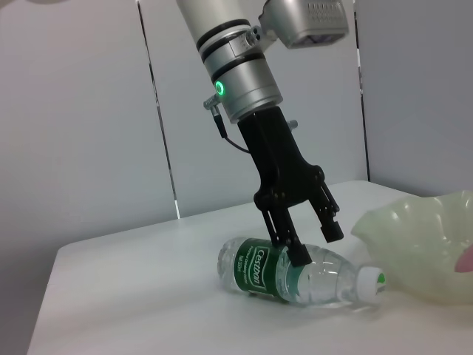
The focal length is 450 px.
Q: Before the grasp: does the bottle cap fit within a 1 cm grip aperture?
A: No
